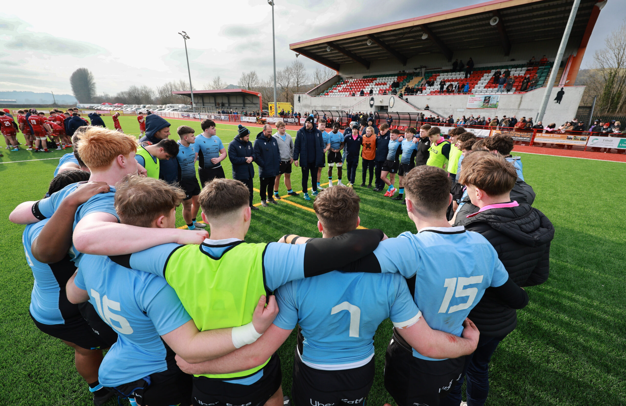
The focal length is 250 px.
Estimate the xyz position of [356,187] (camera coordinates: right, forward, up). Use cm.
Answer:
(142, 814, 49)

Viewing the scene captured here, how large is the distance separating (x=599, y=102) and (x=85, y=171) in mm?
44836

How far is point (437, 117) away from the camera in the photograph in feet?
81.6

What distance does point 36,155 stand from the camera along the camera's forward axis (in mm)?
11883

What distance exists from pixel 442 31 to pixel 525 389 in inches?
1216

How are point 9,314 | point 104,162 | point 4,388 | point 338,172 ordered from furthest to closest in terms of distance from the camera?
point 338,172 → point 9,314 → point 4,388 → point 104,162

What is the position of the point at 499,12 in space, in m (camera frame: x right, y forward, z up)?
(14.68, 19.78, 15.04)

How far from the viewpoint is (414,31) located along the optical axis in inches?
1001

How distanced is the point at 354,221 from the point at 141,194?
117 centimetres

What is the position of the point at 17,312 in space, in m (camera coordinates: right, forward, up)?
(-3.63, 3.09, -1.34)

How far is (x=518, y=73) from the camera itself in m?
25.0

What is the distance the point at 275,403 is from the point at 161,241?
1366 millimetres

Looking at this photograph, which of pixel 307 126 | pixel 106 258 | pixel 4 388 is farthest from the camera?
pixel 307 126

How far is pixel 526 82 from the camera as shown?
2250 cm

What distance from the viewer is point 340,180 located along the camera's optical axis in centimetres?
802

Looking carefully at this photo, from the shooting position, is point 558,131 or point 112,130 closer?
point 112,130

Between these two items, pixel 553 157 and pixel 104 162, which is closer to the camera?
pixel 104 162

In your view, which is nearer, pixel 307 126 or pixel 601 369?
pixel 601 369

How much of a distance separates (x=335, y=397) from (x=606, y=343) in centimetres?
349

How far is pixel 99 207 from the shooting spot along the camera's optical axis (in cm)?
148

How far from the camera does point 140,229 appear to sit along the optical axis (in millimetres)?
1254

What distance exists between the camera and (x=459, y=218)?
219cm

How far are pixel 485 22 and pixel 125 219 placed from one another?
30588 millimetres
